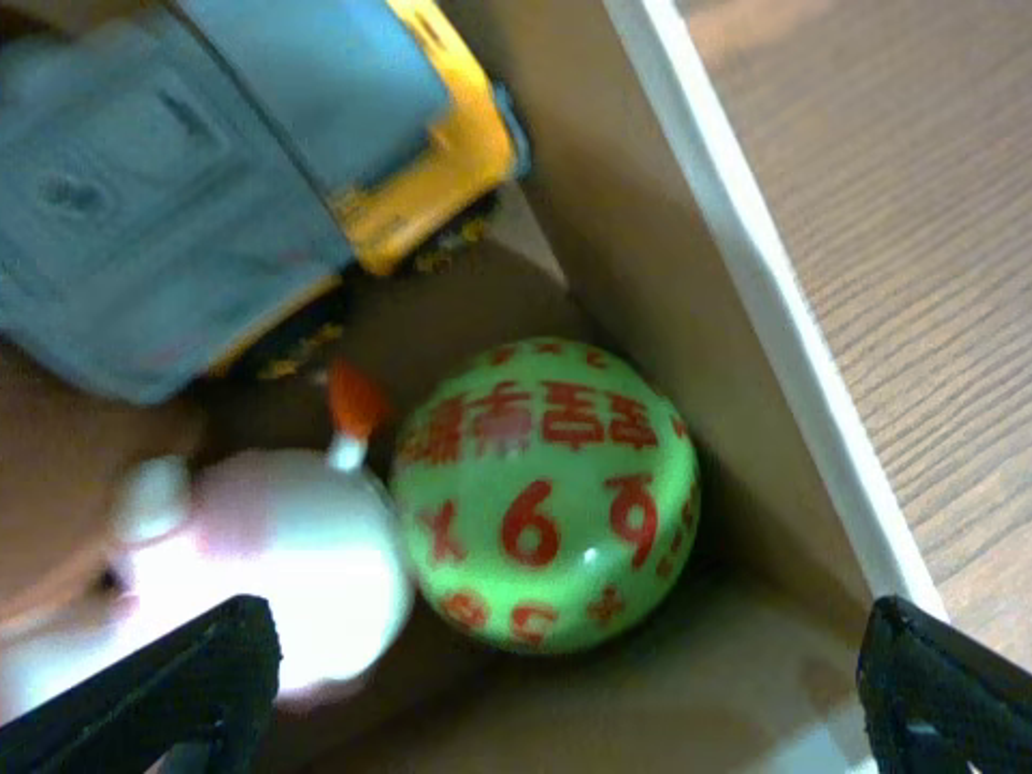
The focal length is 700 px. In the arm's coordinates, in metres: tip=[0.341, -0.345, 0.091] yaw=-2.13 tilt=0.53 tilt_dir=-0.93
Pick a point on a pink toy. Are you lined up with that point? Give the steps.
Pink toy: at (278, 534)
Spot straight below the gripper: (510, 575)
Offset right in the picture ≈ -0.043 m
Offset up in the picture ≈ 0.006 m
Picture right, in the arm's axes = (cos(yaw), sin(yaw)) = (cos(-2.13), sin(-2.13)) = (-0.531, -0.848)
Picture up, in the arm's axes = (-sin(yaw), cos(yaw)) = (0.848, -0.531)
Move = offset right · picture right + offset up · picture up = -0.043 · (-0.531, -0.848) + 0.006 · (0.848, -0.531) = (0.028, 0.033) m
New position = tip + move = (0.341, -0.345) + (0.028, 0.033) = (0.369, -0.312) m
Distance to move = √(0.028² + 0.033²) = 0.043 m
Lined up (within 0.02 m)? 0.043 ≥ 0.02, so no
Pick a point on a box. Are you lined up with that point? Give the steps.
Box: at (665, 218)
Spot straight below the gripper: (510, 575)
Offset right in the picture ≈ 0.020 m
Offset up in the picture ≈ 0.061 m
Picture right, in the arm's axes = (cos(yaw), sin(yaw)) = (cos(-2.13), sin(-2.13)) = (-0.531, -0.848)
Picture up, in the arm's axes = (-sin(yaw), cos(yaw)) = (0.848, -0.531)
Move = offset right · picture right + offset up · picture up = 0.020 · (-0.531, -0.848) + 0.061 · (0.848, -0.531) = (0.041, -0.049) m
New position = tip + move = (0.341, -0.345) + (0.041, -0.049) = (0.382, -0.394) m
Distance to move = √(0.041² + (-0.049)²) = 0.064 m
Lined up (within 0.02 m)? 0.064 ≥ 0.02, so no
